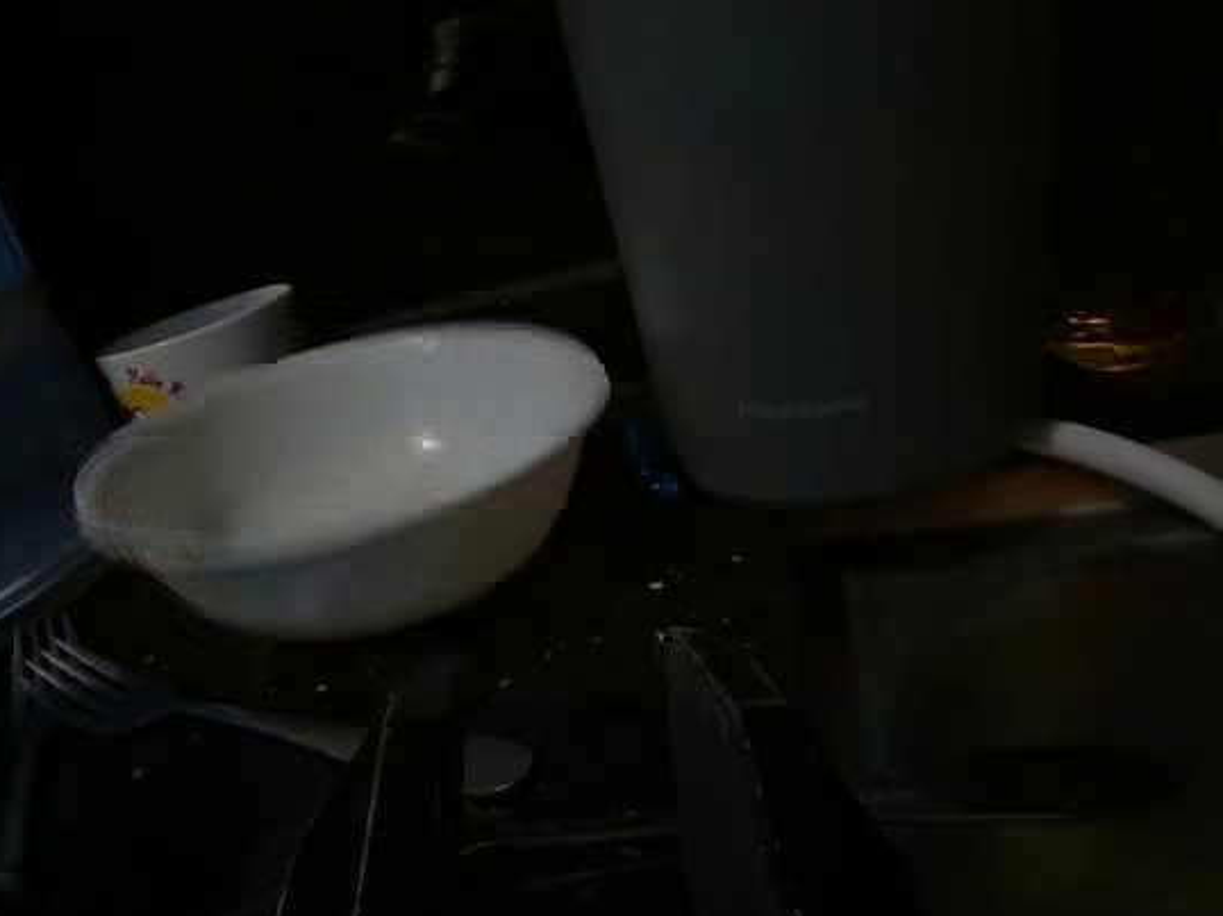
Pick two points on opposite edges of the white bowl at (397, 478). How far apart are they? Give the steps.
Real size ≈ 14.0 cm
Edges: (107, 554), (593, 427)
Size in pixels = √((593 − 107)² + (554 − 427)²) = 502 px
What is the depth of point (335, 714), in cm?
23.6
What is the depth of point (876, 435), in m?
0.246
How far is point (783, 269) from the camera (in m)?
0.233
